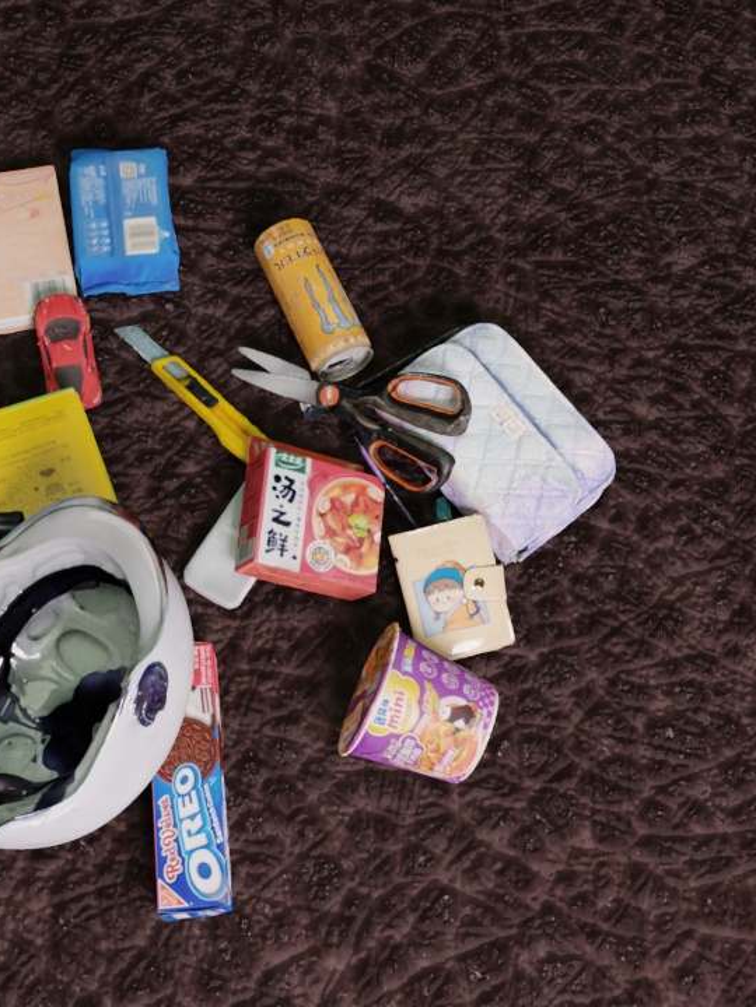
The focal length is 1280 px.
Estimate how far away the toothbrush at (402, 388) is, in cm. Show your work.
Edges: (307, 413), (491, 344)
True span across the line of sight ≈ 17.8 cm
Span in pixels = sqrt((491 - 307)^2 + (413 - 344)^2) = 197 px
Distance = focal length * true span / span in pixels = 1280 * 17.8 / 197 = 115.7 cm
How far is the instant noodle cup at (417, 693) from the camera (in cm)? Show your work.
Edges: (357, 683), (491, 737)
True span across the line of sight ≈ 11.4 cm
Span in pixels = sqrt((491 - 357)^2 + (737 - 683)^2) = 144 px
Distance = focal length * true span / span in pixels = 1280 * 11.4 / 144 = 101.3 cm
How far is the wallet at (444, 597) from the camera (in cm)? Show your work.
Edges: (438, 523), (471, 657)
True span across the line of sight ≈ 11.5 cm
Span in pixels = sqrt((471 - 438)^2 + (657 - 523)^2) = 138 px
Distance = focal length * true span / span in pixels = 1280 * 11.5 / 138 = 106.7 cm
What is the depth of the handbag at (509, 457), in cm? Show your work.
Edges: (421, 352), (571, 523)
True span across the line of sight ≈ 19.7 cm
Span in pixels = sqrt((571 - 421)^2 + (523 - 352)^2) = 227 px
Distance = focal length * true span / span in pixels = 1280 * 19.7 / 227 = 111.1 cm
